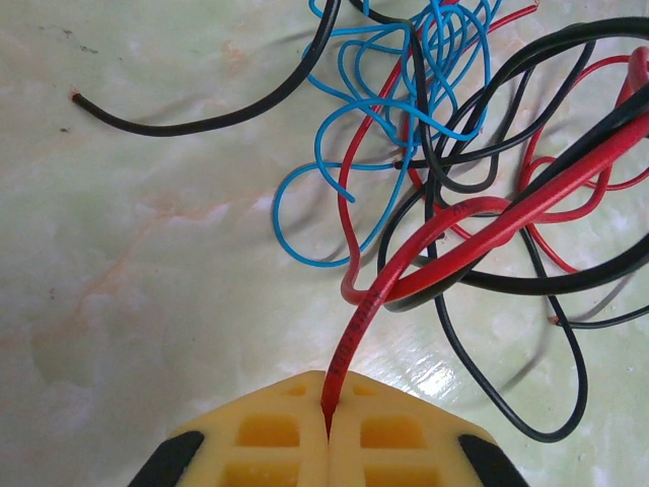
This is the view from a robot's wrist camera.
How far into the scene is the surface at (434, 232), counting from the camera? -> 7.2 centimetres
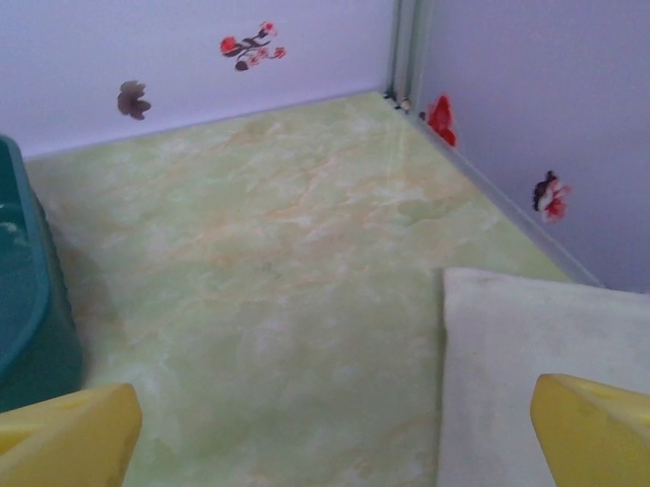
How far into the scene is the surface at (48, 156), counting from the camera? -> 38.5 centimetres
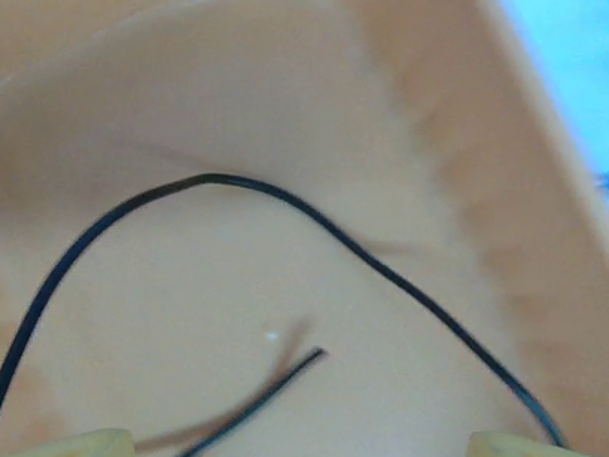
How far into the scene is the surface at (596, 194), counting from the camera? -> 13.3 centimetres
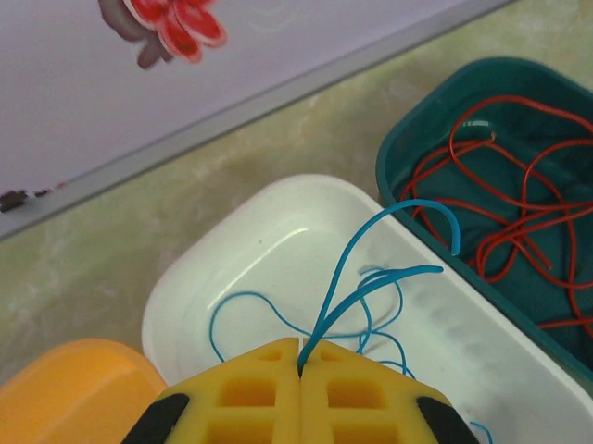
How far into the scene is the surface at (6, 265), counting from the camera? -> 29.4 centimetres
